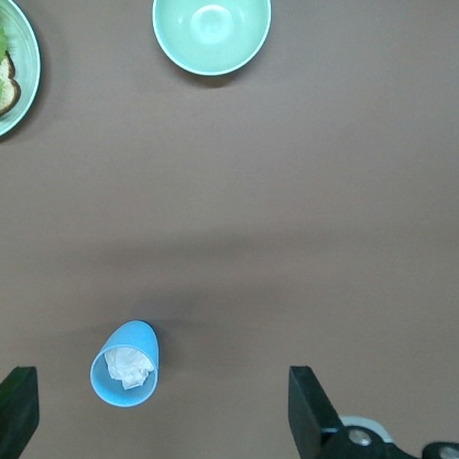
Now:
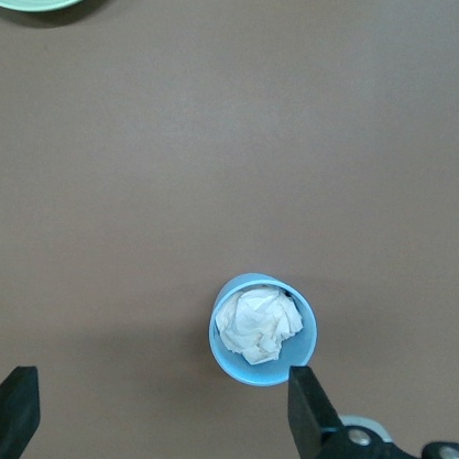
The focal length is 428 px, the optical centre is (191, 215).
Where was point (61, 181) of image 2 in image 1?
[0, 257]
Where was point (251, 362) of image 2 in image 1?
[125, 387]
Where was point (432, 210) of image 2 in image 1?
[263, 274]
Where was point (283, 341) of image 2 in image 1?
[148, 373]
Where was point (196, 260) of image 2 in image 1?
[99, 310]
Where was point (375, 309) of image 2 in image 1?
[224, 341]
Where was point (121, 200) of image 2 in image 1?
[44, 270]
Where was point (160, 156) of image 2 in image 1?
[69, 239]
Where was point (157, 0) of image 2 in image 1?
[61, 125]
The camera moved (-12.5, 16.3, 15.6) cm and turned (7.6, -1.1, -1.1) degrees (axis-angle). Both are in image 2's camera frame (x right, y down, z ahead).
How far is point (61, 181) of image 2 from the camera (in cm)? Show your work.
In image 1: (0, 257)
Lens distortion: small
Without the rotation = (0, 257) rotated by (-7.6, 1.1, 1.1) degrees = (4, 311)
Disparity in y = 311 − 181 = 130 px
Pixels from centre = 311 − 215 = 96 px
Depth = (focal length × move down − pixels from centre × move ahead) / disparity = (428 × 16.3 − 96 × 15.6) / 130 = (6976.4 − 1497.6) / 130 = 5478.8 / 130 = 42.1 cm
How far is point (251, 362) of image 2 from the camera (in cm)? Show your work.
In image 1: (125, 387)
Lens distortion: small
Without the rotation = (125, 387) rotated by (-7.6, 1.1, 1.1) degrees = (125, 455)
Disparity in x = 125 − 251 = -126 px
Pixels from centre = 125 − 191 = -66 px
Depth = (focal length × move right − pixels from centre × move ahead) / disparity = (428 × (-12.5) − (-66) × 15.6) / (-126) = (-5350 − (-1029.6)) / (-126) = -4320.4 / (-126) = 34.3 cm
